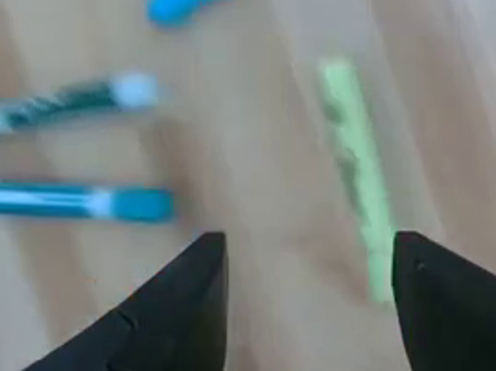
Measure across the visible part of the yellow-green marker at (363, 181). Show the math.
Physical size: about 11.8 cm
Opposite edges: (333, 60), (392, 296)
Size in pixels = sqrt((392 - 333)^2 + (296 - 60)^2) = 243 px
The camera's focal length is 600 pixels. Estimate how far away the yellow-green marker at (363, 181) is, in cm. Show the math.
Depth = focal length * physical size / size in pixels = 600 * 11.8 / 243 = 29.1 cm
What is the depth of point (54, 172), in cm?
32.2
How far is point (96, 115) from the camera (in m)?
0.315
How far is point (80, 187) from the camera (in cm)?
30.9
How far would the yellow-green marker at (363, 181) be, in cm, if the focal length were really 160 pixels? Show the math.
Depth = focal length * physical size / size in pixels = 160 * 11.8 / 243 = 7.8 cm
